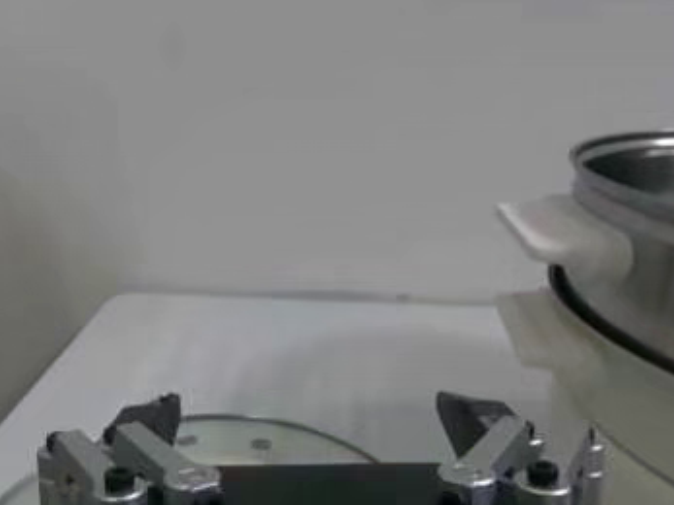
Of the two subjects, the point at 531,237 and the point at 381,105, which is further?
the point at 381,105

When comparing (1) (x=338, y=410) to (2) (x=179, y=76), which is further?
(2) (x=179, y=76)

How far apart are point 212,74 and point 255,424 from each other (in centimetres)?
35.8

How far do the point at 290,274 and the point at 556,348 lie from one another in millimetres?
410

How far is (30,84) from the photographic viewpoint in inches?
25.58

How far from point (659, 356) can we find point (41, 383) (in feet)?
1.508

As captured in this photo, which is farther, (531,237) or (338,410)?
(338,410)

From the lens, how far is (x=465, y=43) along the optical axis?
2.062 ft

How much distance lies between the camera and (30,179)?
26.91 inches

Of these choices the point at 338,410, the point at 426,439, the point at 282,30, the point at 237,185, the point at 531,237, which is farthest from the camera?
the point at 237,185

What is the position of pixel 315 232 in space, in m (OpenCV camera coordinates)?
(-0.025, -0.022, 0.696)

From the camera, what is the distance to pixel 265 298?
705 millimetres

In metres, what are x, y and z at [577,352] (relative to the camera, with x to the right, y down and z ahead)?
(0.119, 0.050, 0.331)

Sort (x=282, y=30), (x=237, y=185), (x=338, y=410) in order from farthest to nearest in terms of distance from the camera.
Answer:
(x=237, y=185), (x=282, y=30), (x=338, y=410)

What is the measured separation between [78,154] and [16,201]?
97 millimetres

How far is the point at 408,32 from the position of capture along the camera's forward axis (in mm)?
626

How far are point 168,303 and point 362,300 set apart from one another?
0.700 feet

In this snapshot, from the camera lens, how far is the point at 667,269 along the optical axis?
285 millimetres

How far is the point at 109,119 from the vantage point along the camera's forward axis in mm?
660

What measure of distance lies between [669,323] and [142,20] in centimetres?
54.7

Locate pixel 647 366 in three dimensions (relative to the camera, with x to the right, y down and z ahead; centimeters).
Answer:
(13.7, 5.1, 29.6)

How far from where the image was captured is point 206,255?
2.322 ft

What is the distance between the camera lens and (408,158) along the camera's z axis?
66.7cm
